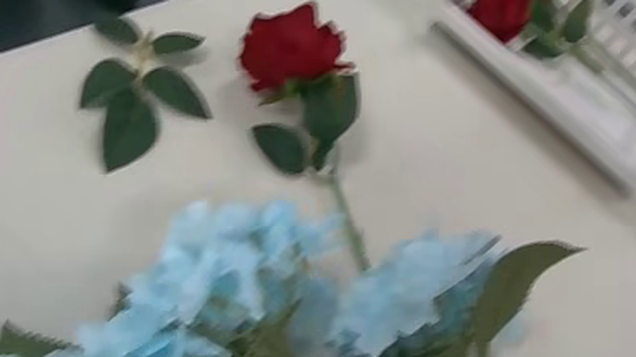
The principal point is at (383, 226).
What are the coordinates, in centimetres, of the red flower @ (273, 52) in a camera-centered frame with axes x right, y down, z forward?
(-8.8, -14.0, 50.9)
